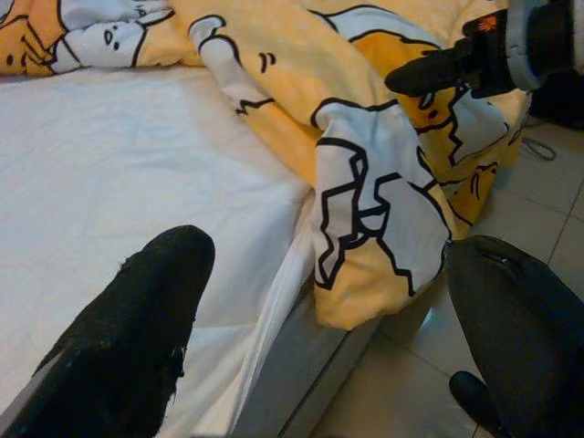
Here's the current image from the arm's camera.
Of point 321,118 and point 27,173, the one in front from the camera's view is point 321,118.
From point 145,224 to point 549,359 it is thirty-three centimetres.
Looking through the camera, point 145,224 is about thirty-four centimetres away.
